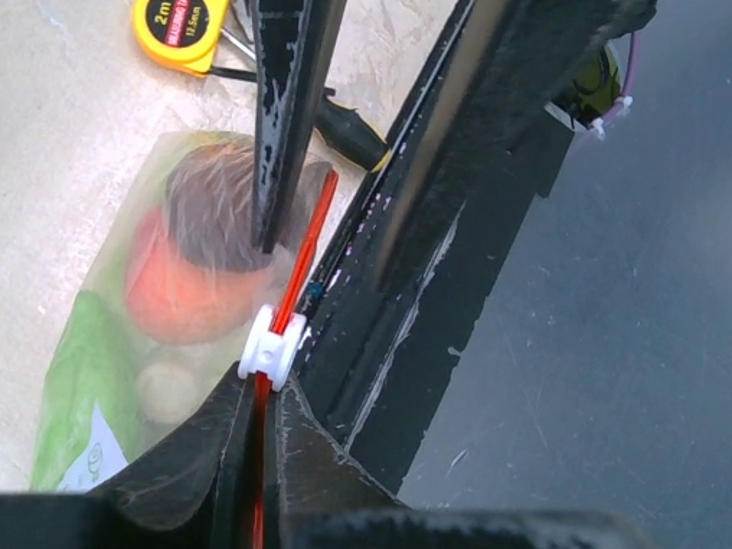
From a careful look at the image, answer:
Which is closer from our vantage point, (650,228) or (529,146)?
(529,146)

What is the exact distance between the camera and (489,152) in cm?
10.6

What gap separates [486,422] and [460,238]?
0.445 feet

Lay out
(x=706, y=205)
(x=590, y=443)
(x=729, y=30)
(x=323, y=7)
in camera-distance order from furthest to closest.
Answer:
(x=729, y=30)
(x=706, y=205)
(x=590, y=443)
(x=323, y=7)

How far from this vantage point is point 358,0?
46.4 cm

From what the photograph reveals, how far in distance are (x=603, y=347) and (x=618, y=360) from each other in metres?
0.018

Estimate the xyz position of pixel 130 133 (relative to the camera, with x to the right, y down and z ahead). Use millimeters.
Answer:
(-152, -91, 386)

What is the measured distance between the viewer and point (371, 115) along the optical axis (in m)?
0.459

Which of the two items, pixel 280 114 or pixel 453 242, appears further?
pixel 453 242

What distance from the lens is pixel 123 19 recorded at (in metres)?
0.391

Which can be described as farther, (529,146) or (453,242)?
(529,146)

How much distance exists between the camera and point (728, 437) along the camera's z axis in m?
0.558

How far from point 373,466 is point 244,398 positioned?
32.8 centimetres

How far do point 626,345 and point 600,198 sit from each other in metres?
0.120

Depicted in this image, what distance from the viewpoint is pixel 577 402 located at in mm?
498

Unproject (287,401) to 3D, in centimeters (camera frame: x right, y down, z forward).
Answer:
(-1.5, 2.4, 11.6)

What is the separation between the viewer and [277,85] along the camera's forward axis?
107 millimetres

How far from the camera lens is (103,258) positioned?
1.204 feet

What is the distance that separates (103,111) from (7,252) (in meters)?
0.107

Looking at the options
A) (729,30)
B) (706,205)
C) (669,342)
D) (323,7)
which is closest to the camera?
(323,7)

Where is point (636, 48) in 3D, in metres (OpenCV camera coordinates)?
(0.231, -0.195, 0.562)

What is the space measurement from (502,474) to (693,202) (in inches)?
11.77

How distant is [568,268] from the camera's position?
1.669 ft
